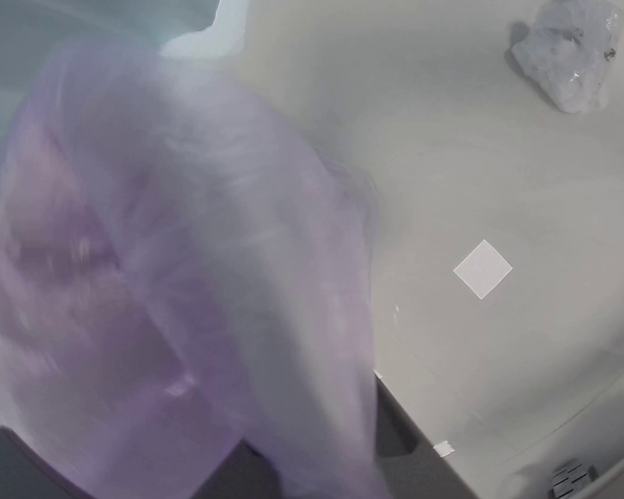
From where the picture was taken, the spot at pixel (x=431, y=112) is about 205 mm away.
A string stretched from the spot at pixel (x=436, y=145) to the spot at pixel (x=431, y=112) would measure 37 mm.
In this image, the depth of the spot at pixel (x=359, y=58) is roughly 224 mm.
